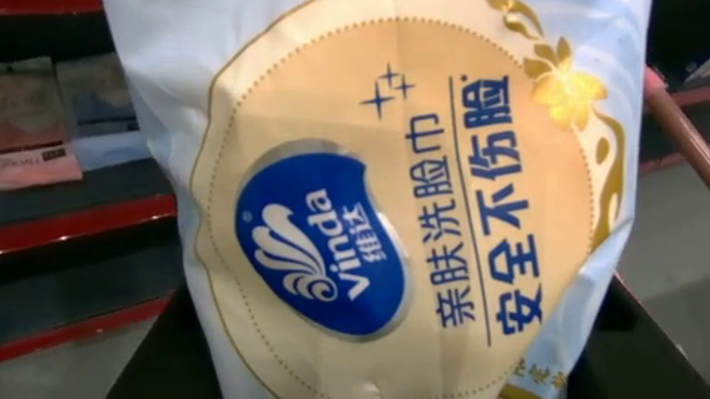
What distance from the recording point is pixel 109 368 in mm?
1035

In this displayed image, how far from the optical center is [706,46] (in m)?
1.49

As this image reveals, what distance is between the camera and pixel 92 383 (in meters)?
1.02

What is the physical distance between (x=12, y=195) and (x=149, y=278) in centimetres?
43.8

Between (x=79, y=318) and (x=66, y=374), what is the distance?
123 mm

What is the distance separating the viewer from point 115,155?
0.73m

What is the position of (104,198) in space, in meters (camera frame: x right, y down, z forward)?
(-0.372, -0.002, 0.722)

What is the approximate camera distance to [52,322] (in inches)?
39.28

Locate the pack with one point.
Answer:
[379,186]

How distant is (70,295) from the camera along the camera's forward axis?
1.02 metres

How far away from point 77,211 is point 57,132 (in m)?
0.12

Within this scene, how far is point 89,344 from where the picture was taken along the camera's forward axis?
41.15 inches

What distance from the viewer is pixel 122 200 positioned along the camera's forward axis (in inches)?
28.71

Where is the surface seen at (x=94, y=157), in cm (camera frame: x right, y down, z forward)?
(-38.5, -6.1, 71.7)
